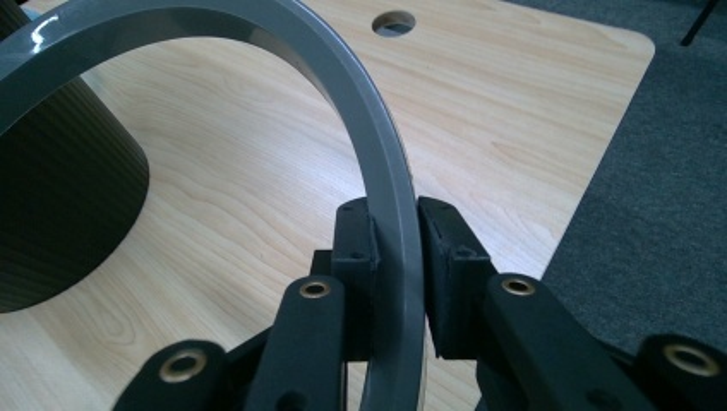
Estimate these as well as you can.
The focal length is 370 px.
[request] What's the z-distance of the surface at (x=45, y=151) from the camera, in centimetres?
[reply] Close to 24.3 centimetres.
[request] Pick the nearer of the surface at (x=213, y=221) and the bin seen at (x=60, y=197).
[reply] That would be the bin seen at (x=60, y=197).
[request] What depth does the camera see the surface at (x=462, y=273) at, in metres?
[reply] That's 0.073 metres.
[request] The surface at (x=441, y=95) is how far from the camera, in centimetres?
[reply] Close to 35.5 centimetres.
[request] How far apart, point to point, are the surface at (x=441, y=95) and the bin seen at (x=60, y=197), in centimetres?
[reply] 31.8 centimetres or so.
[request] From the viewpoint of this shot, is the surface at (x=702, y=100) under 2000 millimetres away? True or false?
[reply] True.
